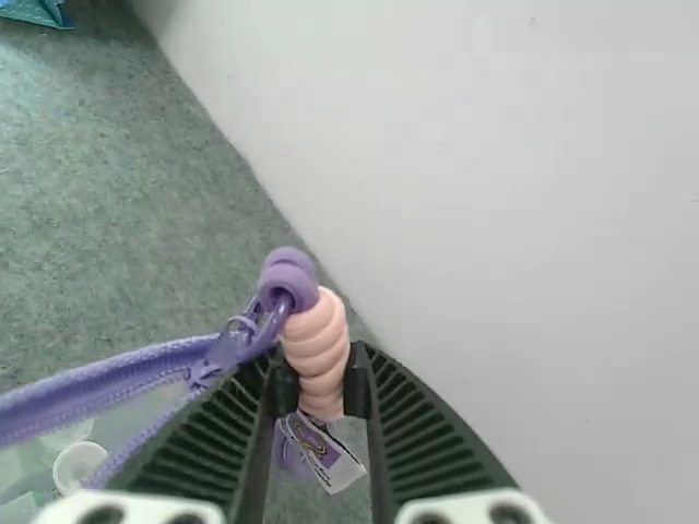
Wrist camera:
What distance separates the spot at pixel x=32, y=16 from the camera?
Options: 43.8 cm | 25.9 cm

43.8 cm

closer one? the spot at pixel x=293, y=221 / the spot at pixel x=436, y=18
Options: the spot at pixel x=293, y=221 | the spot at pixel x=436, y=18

the spot at pixel x=436, y=18

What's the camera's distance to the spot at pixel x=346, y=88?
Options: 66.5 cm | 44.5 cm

44.5 cm

